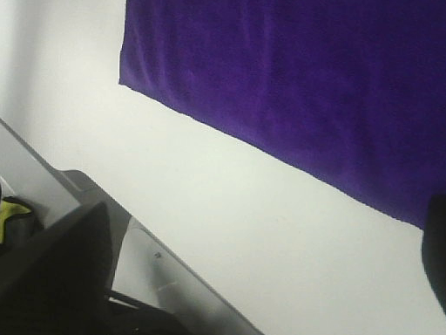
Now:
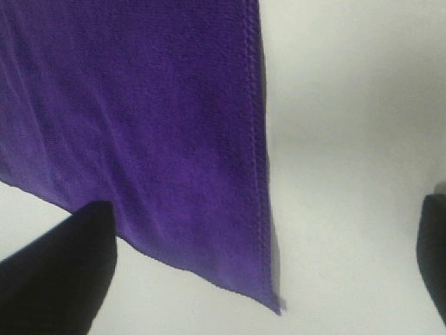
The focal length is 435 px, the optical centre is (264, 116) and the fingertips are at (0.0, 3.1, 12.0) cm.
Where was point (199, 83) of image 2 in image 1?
out of view
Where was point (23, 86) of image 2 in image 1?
[264, 31]
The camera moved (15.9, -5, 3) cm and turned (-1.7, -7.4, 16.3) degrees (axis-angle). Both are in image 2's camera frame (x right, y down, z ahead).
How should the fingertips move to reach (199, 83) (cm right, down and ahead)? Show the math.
In image 1: out of view, so can't triangulate
Depth by eye ≈ 16.3 cm
Right of the camera = (x − centre x) × depth ÷ focal length = (199 − 264) × 16.3 ÷ 435 = -2.4 cm
Down from the camera = (y − centre y) × depth ÷ focal length = (83 − 116) × 16.3 ÷ 435 = -1.2 cm
From the fingertips = (right, down, depth) − fingertips = (-2.4, -1.2, 16.3) − (0.0, 3.1, 12.0) = (-2.4, -4.3, 4.3) cm
Between the fingers? no
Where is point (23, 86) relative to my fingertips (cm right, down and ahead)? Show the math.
In image 1: (264, 31)
Lens distortion: small
With the camera's turn undone = (264, 31) rotated by (1.7, 7.4, -16.3) degrees = (294, 13)
Parallax in x = 294 − 23 = 271 px
Pixels from centre = 294 − 264 = 30 px
Depth = (focal length × move right − pixels from centre × move ahead) ÷ parallax = (435 × 15.9 − 30 × 3) ÷ 271 = (6916.5 − 90) ÷ 271 = 6826.5 ÷ 271 = 25.2 cm
Right of the camera ≈ -13.8 cm
Down from the camera ≈ -1.7 cm
From the fingertips = (right, down, depth) − fingertips = (-13.8, -1.7, 25.2) − (0.0, 3.1, 12.0) = (-13.8, -4.8, 13.2) cm
Between the fingers? no
